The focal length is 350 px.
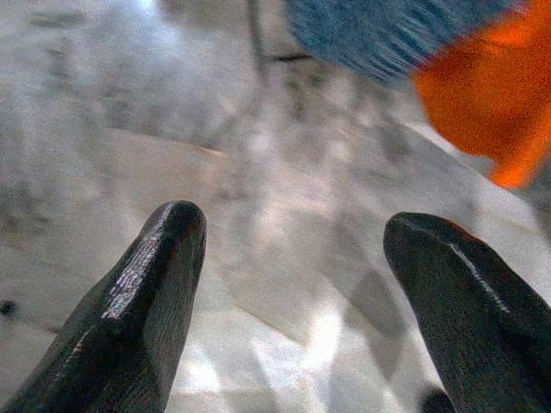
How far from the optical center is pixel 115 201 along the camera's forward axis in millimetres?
833

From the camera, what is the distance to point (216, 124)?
900mm

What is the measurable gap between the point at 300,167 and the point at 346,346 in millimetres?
407

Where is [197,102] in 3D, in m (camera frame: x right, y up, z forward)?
(-0.215, 0.276, 0.933)

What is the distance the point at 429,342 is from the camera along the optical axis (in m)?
0.080

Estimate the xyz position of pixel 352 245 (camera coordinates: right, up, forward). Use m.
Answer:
(0.161, -0.086, 0.754)

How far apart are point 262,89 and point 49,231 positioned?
0.639m

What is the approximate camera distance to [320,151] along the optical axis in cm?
85.6

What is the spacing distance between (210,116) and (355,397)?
720 mm

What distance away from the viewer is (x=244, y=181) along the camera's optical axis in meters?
0.827

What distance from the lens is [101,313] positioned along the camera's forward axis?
2.20 inches

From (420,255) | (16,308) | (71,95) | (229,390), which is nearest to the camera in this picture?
(420,255)

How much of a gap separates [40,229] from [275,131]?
614mm

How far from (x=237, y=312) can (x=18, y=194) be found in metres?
0.628

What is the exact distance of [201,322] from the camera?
0.694 meters

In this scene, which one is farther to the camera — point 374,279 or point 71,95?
point 71,95

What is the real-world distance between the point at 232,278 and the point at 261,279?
0.195 ft

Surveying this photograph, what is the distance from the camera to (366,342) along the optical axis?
0.671 metres

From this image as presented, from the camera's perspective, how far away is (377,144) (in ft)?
2.825

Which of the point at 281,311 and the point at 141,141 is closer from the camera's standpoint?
the point at 281,311

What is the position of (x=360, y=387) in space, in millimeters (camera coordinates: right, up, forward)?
(152, -335, 640)

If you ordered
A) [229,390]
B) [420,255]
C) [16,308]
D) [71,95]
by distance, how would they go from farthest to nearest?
[71,95] → [16,308] → [229,390] → [420,255]
